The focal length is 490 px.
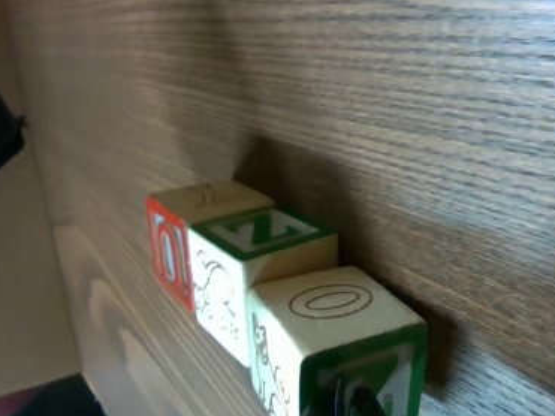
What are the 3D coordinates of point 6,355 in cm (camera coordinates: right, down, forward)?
(-28.6, 15.8, 55.2)

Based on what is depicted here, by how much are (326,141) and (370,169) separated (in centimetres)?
1.7

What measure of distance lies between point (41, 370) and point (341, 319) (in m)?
0.570

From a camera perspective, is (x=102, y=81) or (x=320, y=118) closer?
(x=320, y=118)

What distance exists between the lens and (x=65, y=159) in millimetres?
403

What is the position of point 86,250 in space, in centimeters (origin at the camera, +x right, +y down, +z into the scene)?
(-15.4, 3.6, 42.0)

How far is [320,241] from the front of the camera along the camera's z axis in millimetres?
125

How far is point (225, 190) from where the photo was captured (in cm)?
16.0

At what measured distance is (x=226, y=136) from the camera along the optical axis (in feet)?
0.558

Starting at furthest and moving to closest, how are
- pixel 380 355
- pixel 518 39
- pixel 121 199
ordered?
pixel 121 199 → pixel 380 355 → pixel 518 39

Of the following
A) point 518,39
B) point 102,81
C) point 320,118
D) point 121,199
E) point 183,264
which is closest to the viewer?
point 518,39

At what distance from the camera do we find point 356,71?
0.363 feet

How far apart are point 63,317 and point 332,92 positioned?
536 mm

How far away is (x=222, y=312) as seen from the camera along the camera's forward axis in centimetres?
12.9

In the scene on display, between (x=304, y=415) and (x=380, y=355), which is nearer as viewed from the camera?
(x=304, y=415)

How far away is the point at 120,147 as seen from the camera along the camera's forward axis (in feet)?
0.903

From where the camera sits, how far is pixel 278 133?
0.143 meters

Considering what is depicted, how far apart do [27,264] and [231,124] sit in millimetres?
450

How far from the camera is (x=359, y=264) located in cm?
12.4

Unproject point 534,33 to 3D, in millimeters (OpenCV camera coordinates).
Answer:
(41, -28, 74)

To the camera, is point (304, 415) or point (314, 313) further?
point (314, 313)

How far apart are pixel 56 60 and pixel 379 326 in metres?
0.330

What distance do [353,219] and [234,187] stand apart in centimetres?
5.3
